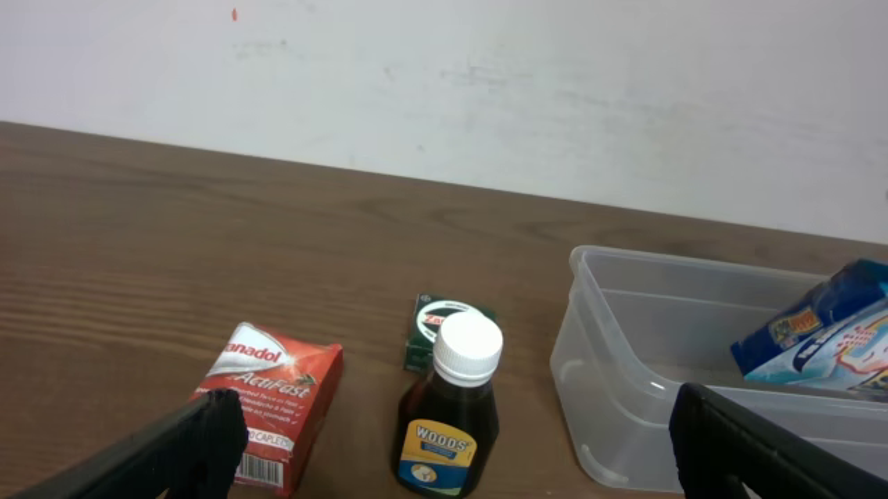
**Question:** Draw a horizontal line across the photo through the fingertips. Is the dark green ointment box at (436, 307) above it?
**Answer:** yes

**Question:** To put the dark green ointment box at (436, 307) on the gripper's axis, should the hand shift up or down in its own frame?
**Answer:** down

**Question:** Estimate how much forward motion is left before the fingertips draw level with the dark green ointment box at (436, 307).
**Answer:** roughly 219 millimeters

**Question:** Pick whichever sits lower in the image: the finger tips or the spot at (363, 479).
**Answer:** the spot at (363, 479)

